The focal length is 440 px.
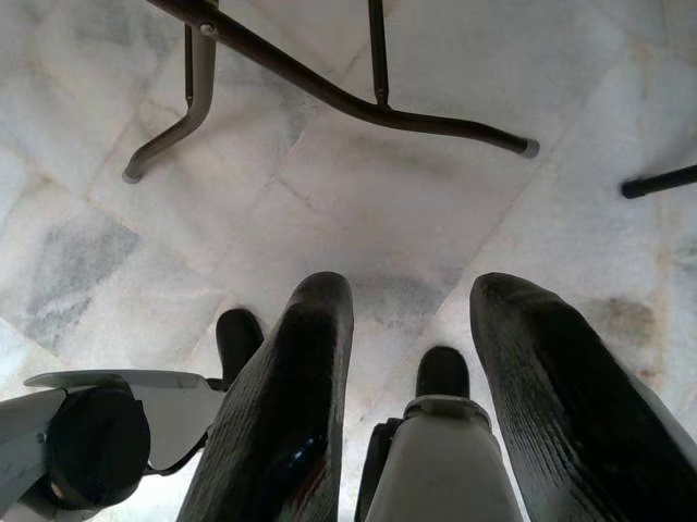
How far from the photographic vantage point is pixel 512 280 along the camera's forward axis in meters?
0.093

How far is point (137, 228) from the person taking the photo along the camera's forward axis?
0.725 meters

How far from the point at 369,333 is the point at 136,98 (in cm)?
56.4

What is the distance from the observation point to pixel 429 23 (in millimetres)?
685

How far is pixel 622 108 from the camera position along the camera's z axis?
2.062 feet

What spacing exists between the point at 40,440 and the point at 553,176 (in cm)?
64.9

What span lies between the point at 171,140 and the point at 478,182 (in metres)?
0.436

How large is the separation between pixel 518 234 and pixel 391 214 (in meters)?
0.186

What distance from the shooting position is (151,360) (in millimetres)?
698

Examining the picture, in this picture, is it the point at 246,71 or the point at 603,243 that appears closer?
the point at 603,243

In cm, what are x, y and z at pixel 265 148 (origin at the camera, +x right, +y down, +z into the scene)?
(-13.3, -17.2, 70.0)

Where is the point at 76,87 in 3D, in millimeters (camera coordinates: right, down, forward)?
(-486, -301, 780)

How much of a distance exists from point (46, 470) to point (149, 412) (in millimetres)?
97

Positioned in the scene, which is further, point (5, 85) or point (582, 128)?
point (5, 85)

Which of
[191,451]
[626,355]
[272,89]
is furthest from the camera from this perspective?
[272,89]

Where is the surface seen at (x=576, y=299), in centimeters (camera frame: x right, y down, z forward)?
(32.1, 6.2, 61.4)

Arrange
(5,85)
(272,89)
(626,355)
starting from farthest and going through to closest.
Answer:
(5,85)
(272,89)
(626,355)

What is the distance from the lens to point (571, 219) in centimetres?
62.3

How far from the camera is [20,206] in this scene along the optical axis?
2.534ft

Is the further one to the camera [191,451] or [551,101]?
[551,101]

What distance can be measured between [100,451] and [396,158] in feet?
1.714

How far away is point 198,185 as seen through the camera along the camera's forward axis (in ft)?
2.341

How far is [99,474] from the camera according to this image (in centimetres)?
30.1
